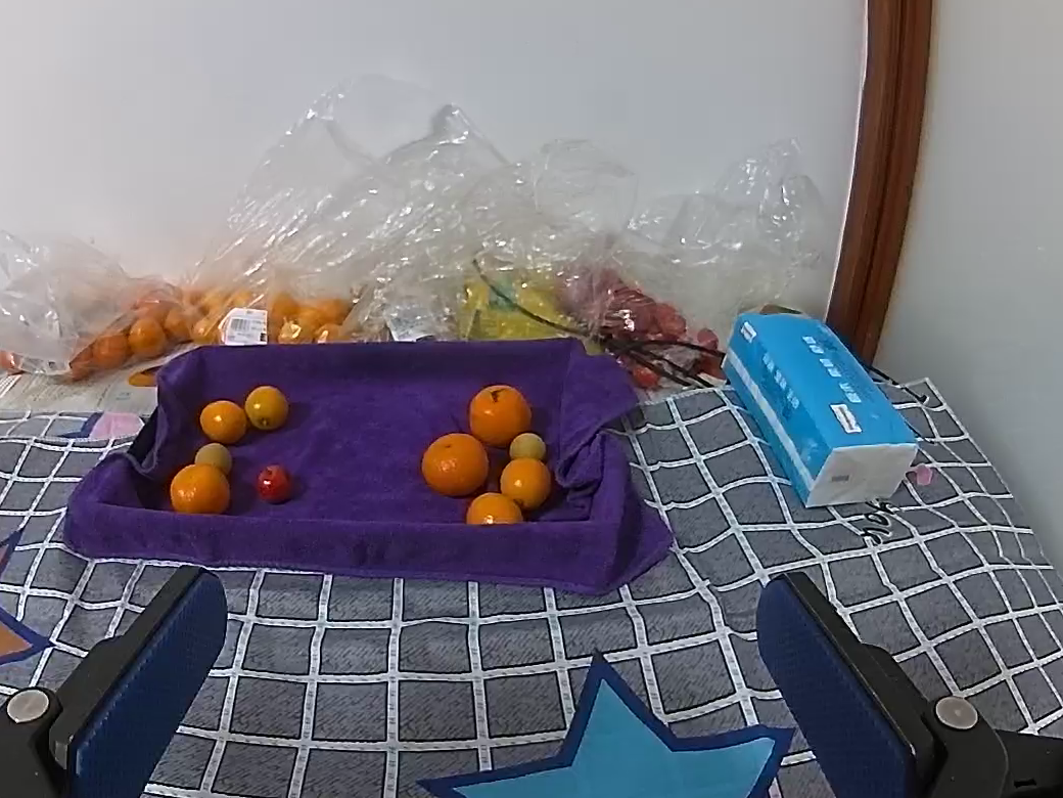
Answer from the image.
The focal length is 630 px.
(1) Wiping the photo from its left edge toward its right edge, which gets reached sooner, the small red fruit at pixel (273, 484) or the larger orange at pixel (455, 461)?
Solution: the small red fruit
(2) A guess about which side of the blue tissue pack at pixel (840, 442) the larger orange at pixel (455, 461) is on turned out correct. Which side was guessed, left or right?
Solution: left
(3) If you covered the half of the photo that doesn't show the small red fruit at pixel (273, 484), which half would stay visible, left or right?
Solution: left
